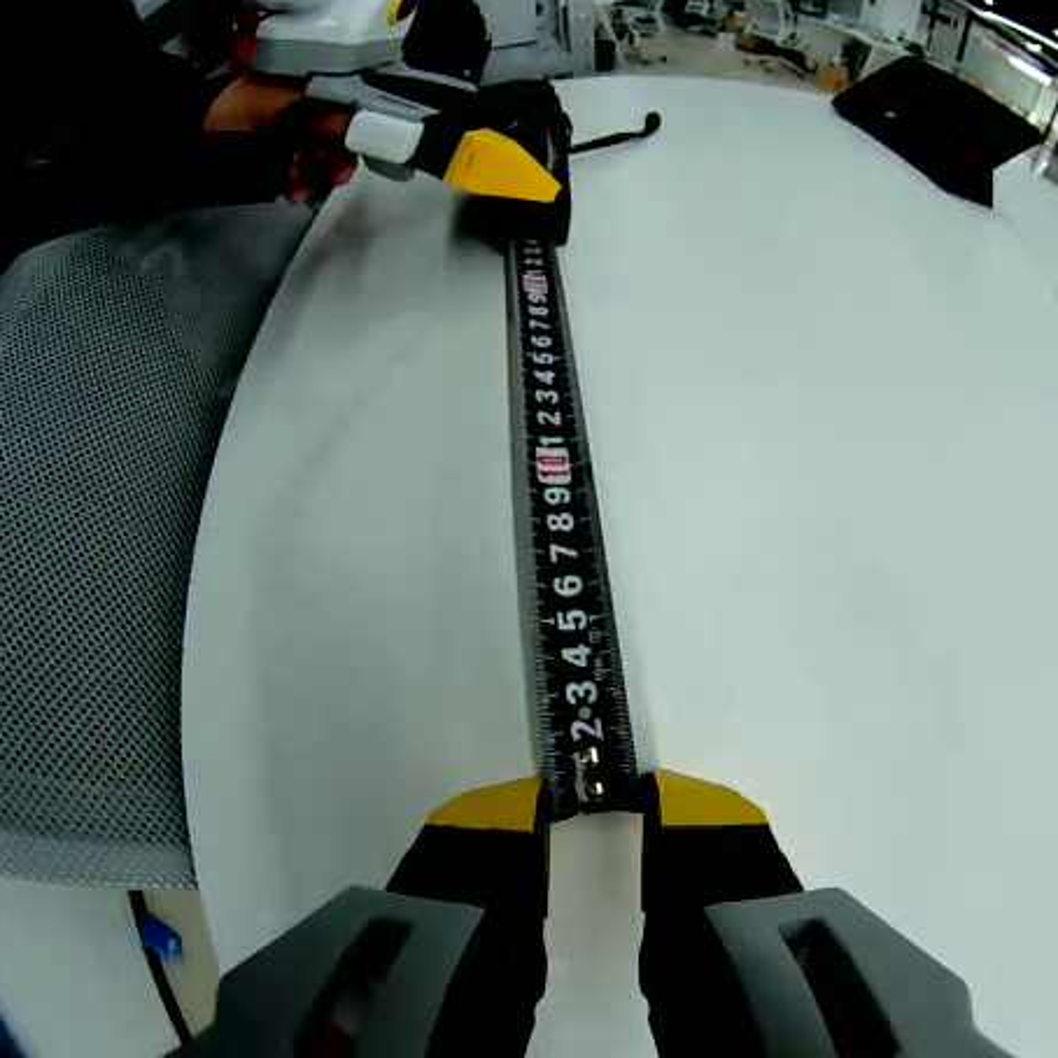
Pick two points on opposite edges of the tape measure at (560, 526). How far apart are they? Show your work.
Physical span ≈ 2.4 cm
Endpoints: (517, 534), (598, 521)
Apparent span = √((598 − 517)² + (534 − 521)²) = 82 px
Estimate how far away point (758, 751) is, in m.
0.127
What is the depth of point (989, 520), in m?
0.153
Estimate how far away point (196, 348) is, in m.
0.198
